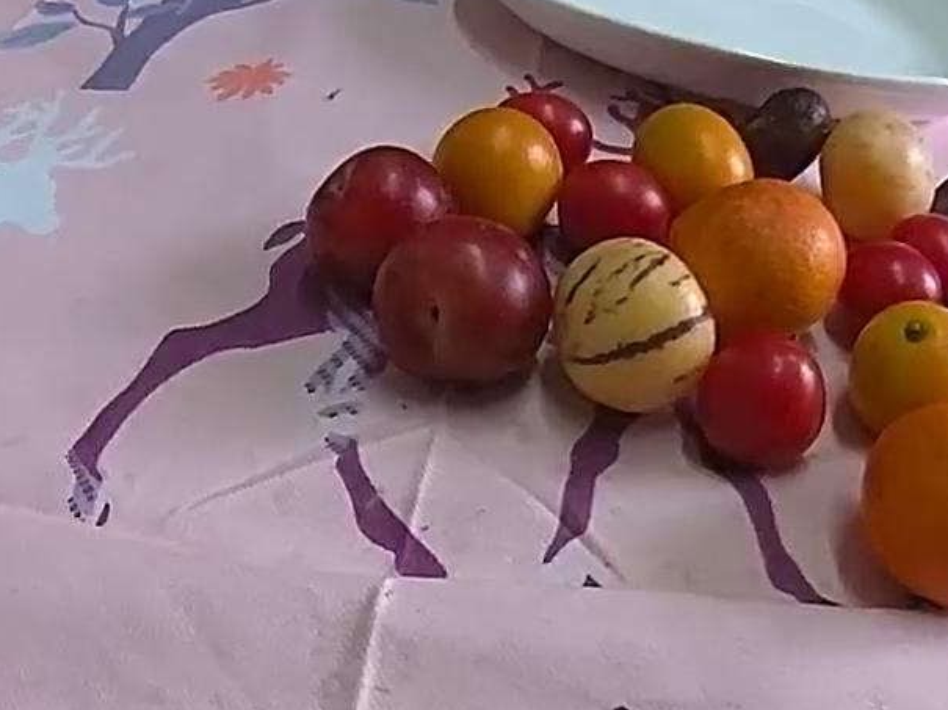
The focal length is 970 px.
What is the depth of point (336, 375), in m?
0.235
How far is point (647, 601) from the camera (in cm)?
18.6
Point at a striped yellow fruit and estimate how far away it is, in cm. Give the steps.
Position in the image: (630, 306)
Endpoints: (604, 242), (659, 407)
Size in the image = sqrt((659 - 604)**2 + (407 - 242)**2) = 174 px
Physical size ~ 3.9 cm
Distance = focal length * physical size / size in the image = 970 * 3.9 / 174 = 21.7 cm
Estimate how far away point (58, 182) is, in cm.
29.5
